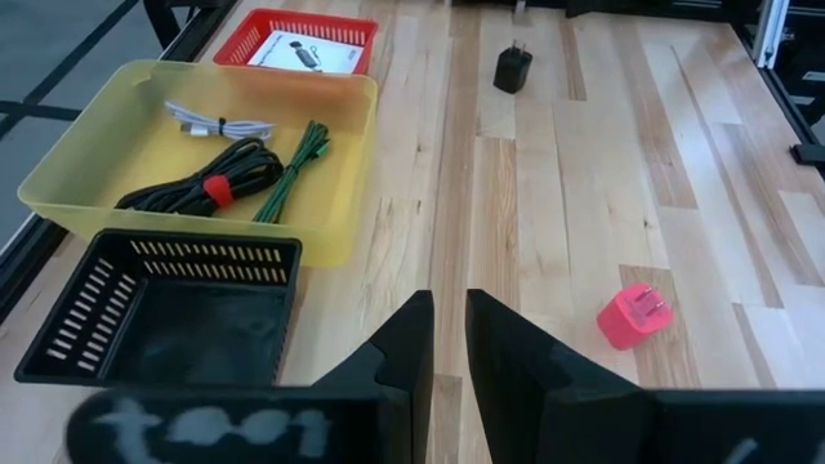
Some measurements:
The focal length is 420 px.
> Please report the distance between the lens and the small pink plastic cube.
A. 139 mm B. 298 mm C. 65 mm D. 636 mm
B. 298 mm
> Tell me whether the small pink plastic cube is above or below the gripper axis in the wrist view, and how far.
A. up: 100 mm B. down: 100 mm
B. down: 100 mm
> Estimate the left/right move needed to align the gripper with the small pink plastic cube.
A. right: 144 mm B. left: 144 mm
A. right: 144 mm
